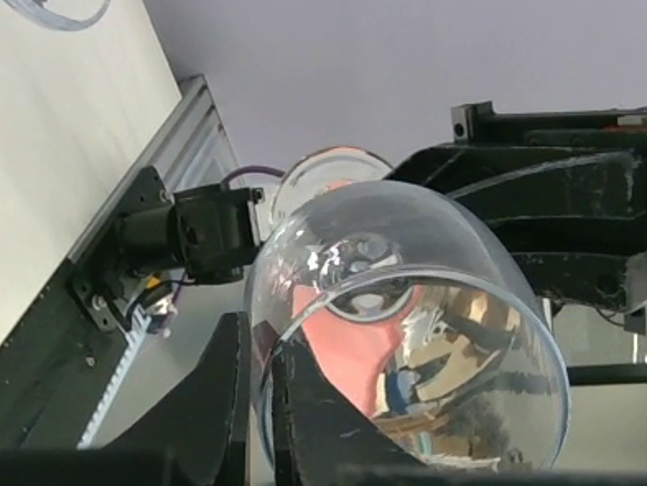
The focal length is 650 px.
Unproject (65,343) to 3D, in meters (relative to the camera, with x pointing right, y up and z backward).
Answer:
(-0.217, -0.084, -0.520)

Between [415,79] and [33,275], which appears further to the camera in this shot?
[415,79]

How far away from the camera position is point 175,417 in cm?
8.6

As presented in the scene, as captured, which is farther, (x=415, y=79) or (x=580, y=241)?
(x=415, y=79)

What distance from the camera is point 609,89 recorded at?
0.784 m

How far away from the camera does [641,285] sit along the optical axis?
0.753 ft

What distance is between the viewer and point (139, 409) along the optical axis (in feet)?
2.005

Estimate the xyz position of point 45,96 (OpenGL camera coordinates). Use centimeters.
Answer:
(-24.1, 12.7, -53.8)

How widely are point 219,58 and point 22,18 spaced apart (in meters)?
0.339

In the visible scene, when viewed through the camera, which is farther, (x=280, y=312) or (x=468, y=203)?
(x=468, y=203)

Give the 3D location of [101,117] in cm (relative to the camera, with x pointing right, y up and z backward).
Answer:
(-21.9, 12.3, -61.6)

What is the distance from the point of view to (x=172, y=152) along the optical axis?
74.7 cm

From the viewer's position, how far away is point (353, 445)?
79 mm

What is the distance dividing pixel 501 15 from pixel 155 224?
1.496 ft

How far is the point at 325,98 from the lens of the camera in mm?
846

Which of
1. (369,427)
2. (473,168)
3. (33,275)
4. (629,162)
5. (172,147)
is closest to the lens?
(369,427)

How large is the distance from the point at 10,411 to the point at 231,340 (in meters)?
0.403

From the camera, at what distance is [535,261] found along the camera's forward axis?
0.242m

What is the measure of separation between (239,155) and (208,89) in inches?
4.33

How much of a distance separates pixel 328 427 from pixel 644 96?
2.681 ft

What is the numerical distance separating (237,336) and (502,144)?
7.35 inches

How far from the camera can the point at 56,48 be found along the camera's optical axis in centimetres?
56.1

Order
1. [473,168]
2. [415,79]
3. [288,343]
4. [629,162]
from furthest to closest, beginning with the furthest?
[415,79]
[473,168]
[629,162]
[288,343]
